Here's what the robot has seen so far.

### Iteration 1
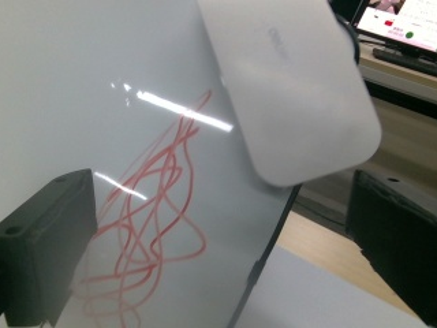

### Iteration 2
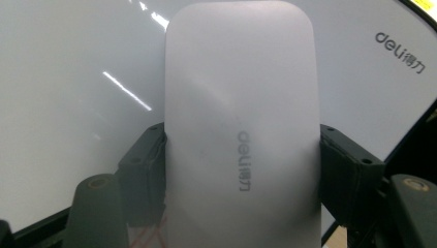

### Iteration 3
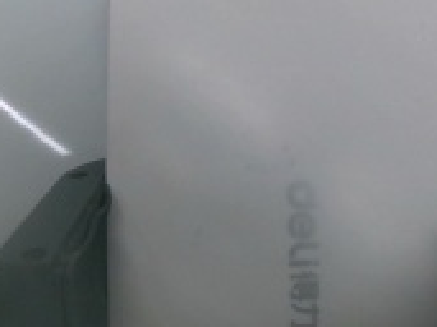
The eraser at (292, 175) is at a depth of 84 millimeters.
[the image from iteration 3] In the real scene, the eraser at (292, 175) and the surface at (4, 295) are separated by 43 millimeters, point to point.
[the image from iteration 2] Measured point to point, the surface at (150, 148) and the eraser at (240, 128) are 33 millimeters apart.
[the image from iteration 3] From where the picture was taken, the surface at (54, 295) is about 70 millimeters away.
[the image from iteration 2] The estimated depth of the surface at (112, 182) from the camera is 64 millimeters.
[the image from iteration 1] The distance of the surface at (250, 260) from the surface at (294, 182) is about 48 millimeters.
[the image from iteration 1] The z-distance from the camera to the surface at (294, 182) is 164 millimeters.
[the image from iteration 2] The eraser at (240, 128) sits 84 millimeters from the camera.
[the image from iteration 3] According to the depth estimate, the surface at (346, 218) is 83 millimeters from the camera.
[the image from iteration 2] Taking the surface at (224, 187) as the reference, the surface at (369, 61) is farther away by 35 millimeters.
